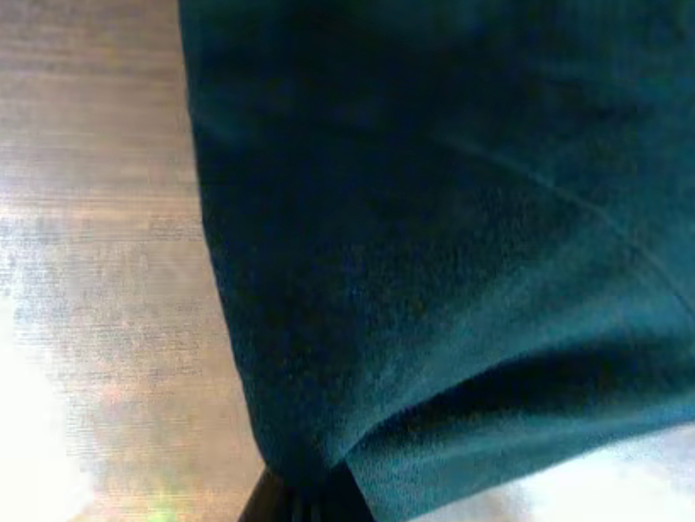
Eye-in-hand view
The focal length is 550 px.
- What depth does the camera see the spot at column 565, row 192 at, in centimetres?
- 18.3 centimetres.
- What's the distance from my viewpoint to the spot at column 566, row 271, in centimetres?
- 19.6 centimetres.
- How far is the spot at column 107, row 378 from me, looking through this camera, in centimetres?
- 18.1 centimetres.
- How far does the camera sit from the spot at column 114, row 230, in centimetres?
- 15.7 centimetres.
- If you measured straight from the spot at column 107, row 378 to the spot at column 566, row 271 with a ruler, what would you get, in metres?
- 0.162 metres.
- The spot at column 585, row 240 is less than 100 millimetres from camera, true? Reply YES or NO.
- NO.
